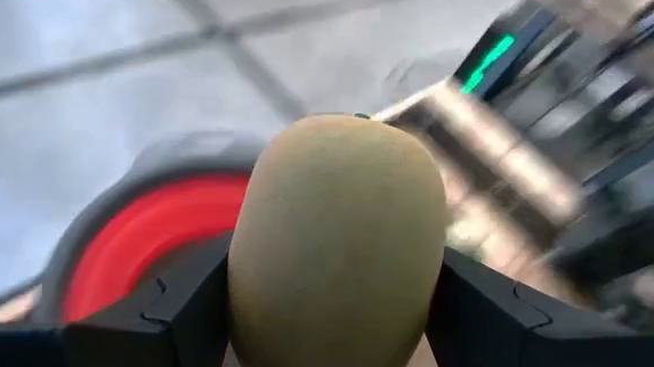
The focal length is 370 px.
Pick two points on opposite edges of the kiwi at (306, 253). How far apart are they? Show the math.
Real size ≈ 4.8 cm
Opposite edges: (231, 239), (437, 280)
Size in the image = √((437 - 231)² + (280 - 239)²) = 210 px
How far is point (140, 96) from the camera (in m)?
1.661
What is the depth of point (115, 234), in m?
0.234
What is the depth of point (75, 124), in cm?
149.9
